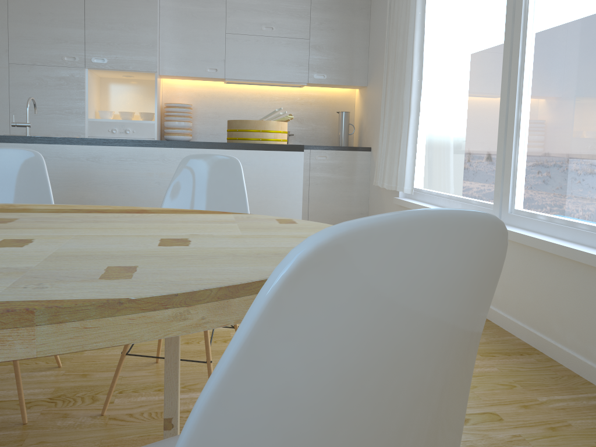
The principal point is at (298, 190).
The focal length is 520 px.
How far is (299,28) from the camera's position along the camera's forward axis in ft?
16.2

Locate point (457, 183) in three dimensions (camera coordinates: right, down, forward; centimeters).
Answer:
(108, -5, 349)

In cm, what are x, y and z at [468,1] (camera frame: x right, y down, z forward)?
(112, -125, 339)

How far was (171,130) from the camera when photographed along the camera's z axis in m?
4.91

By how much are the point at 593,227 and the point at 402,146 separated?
5.98 ft

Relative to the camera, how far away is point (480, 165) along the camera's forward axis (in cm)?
321

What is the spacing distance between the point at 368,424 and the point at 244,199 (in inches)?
66.5

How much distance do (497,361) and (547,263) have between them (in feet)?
1.71

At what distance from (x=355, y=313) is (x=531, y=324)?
2.51m

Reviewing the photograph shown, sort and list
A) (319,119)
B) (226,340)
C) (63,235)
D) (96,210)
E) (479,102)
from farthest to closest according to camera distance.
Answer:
1. (319,119)
2. (479,102)
3. (226,340)
4. (96,210)
5. (63,235)

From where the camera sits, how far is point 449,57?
363cm

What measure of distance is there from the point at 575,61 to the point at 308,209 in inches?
113

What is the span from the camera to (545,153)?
8.57 ft

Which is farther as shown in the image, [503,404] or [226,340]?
[226,340]

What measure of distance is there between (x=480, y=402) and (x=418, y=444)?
1.65 metres

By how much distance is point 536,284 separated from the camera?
2.52m

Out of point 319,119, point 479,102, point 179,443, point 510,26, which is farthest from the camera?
point 319,119

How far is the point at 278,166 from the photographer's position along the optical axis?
2.99 metres

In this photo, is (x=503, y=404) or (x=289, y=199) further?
(x=289, y=199)

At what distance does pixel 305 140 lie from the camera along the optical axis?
544 centimetres

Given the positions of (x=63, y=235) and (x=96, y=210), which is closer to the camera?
(x=63, y=235)

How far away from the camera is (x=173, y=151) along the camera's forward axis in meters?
2.88

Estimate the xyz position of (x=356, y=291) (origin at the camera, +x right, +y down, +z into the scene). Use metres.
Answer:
(0.04, 0.07, 0.37)
